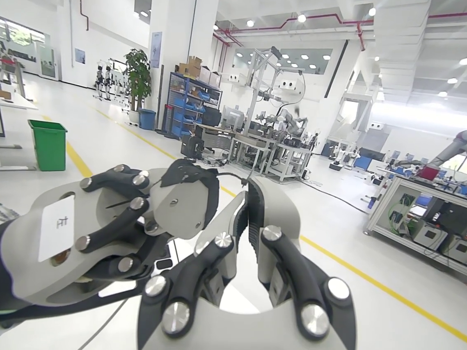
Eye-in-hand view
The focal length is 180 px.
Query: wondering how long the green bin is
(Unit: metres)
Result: About 0.53m.
